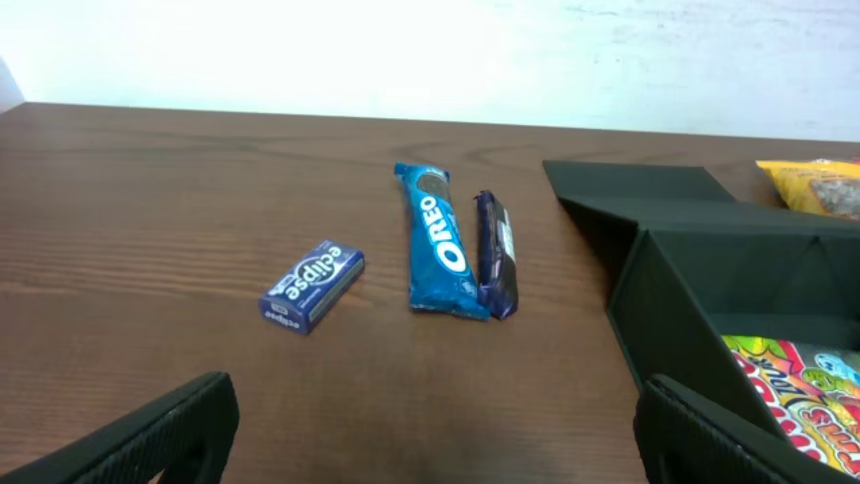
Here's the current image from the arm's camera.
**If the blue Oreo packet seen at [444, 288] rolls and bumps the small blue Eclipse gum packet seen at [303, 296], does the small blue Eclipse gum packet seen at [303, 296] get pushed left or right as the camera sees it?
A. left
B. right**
A.

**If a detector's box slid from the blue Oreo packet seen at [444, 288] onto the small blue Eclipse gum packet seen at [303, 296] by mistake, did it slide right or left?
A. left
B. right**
A.

